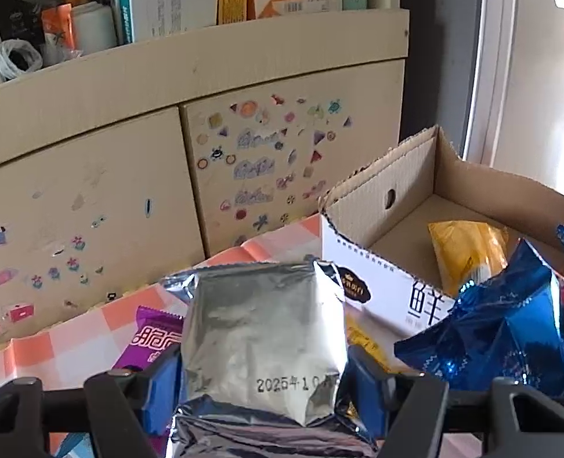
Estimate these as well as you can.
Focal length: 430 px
Out of the surface at (412, 404) and the surface at (436, 71), which one is the farther away?
Answer: Checking the surface at (412, 404) against the surface at (436, 71), the farther from the camera turns out to be the surface at (436, 71).
Which is the more faraway one, the surface at (138, 174) or the surface at (501, 131)?
Answer: In this photo, of the surface at (138, 174) and the surface at (501, 131), the more distant one is the surface at (501, 131).
Depth of the surface at (320, 286) from the viewer?
Answer: Along the camera's viewing axis, the surface at (320, 286) is 146 mm out.
What distance separates the surface at (545, 69) from the camera?
Answer: Relative to the camera, the surface at (545, 69) sits at a depth of 440 mm.
How far away from the viewer does the surface at (42, 138) sit?
Answer: From the look of it, the surface at (42, 138) is 283 mm from the camera.
